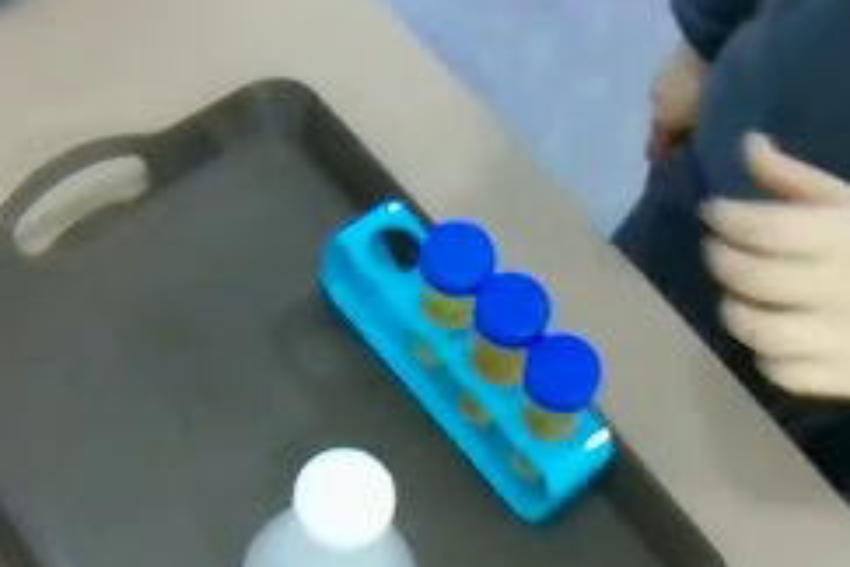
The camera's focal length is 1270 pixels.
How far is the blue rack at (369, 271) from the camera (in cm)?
62.6
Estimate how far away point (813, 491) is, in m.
0.656
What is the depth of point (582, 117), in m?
1.860
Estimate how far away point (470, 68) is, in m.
1.876
